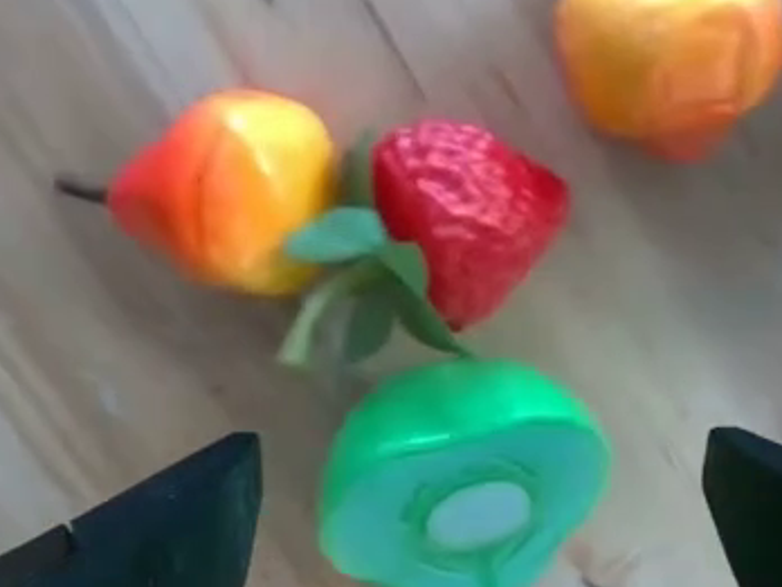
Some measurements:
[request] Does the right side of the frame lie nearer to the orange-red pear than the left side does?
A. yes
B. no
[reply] B.
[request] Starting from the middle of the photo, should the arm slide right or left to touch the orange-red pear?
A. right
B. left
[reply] B.
